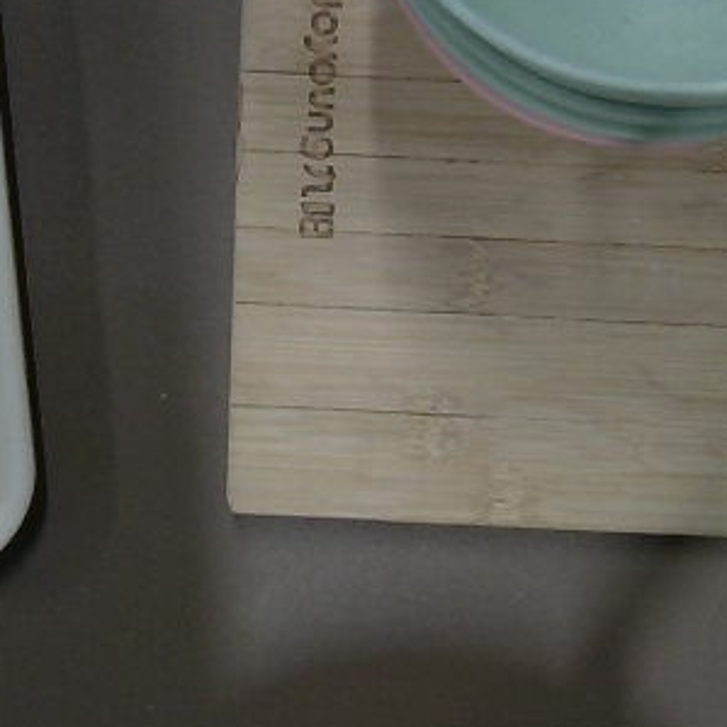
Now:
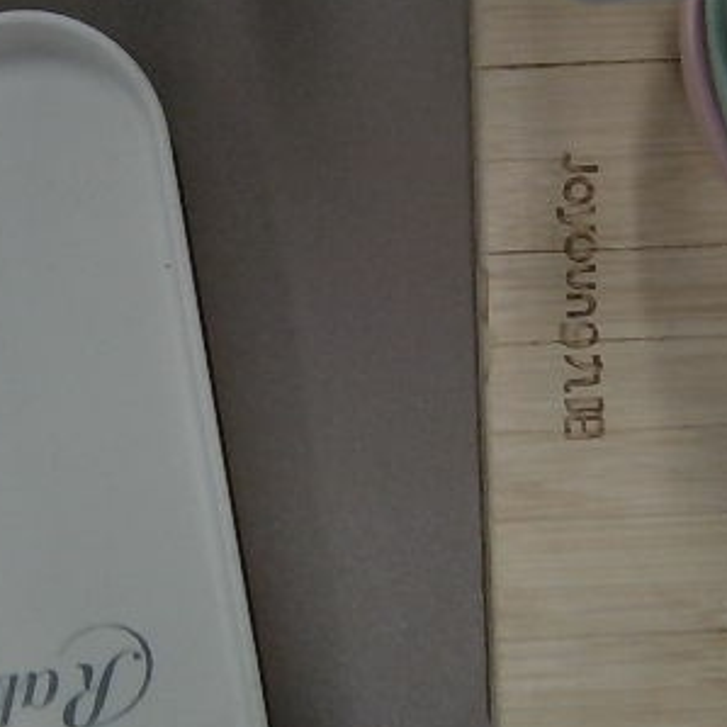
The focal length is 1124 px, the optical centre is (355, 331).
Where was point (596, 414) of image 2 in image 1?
[328, 217]
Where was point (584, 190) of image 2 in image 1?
[329, 23]
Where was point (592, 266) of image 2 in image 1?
[331, 89]
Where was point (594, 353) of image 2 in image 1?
[329, 164]
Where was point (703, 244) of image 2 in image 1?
[427, 77]
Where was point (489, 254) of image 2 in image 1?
[245, 71]
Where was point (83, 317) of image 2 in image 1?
out of view
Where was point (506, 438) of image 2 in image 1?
[250, 232]
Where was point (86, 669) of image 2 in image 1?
out of view
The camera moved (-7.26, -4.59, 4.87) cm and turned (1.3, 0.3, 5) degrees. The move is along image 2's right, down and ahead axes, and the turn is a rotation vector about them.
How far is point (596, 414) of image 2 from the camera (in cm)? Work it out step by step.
Match in image 1: (328, 217)
Lens distortion: small
Corrected for the turn = (328, 217) rotated by (-1.3, -0.3, -5) degrees = (313, 246)
Parallax in x = 313 - 596 = -283 px
Pixels from centre = 313 - 355 = -42 px
Depth = (focal length * move right - pixels from centre * move ahead) / parallax = (1124 * (-7.26) - (-42) * 4.87) / (-283) = (-8160.24 - (-204.54)) / (-283) = -7955.7 / (-283) = 28.1 cm
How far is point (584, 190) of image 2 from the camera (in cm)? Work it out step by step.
Match in image 1: (329, 23)
Lens distortion: small
Corrected for the turn = (329, 23) rotated by (-1.3, -0.3, -5) degrees = (298, 54)
Parallax in x = 298 - 584 = -286 px
Pixels from centre = 298 - 355 = -57 px
Depth = (focal length * move right - pixels from centre * move ahead) / parallax = (1124 * (-7.26) - (-57) * 4.87) / (-286) = (-8160.24 - (-277.59)) / (-286) = -7882.65 / (-286) = 27.6 cm
